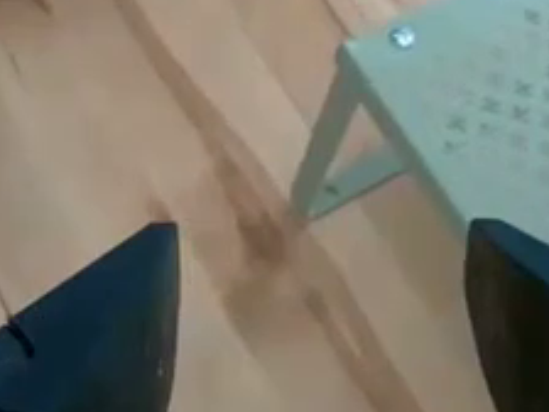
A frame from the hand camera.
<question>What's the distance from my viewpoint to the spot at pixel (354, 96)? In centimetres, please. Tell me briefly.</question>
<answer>About 29.6 centimetres from the camera.</answer>
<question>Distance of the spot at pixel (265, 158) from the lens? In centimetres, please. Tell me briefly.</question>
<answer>It's roughly 41.2 centimetres from the lens.</answer>
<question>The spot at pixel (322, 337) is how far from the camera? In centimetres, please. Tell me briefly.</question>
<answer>Around 38.2 centimetres.</answer>
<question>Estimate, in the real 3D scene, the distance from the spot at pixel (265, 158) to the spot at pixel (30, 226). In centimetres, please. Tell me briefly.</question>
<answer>It comes to 12.0 centimetres.</answer>
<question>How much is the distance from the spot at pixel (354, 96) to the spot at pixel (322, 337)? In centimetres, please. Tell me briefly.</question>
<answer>Somewhere around 13.3 centimetres.</answer>
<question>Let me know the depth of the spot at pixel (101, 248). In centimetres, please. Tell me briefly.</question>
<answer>Looks like 38.0 centimetres.</answer>
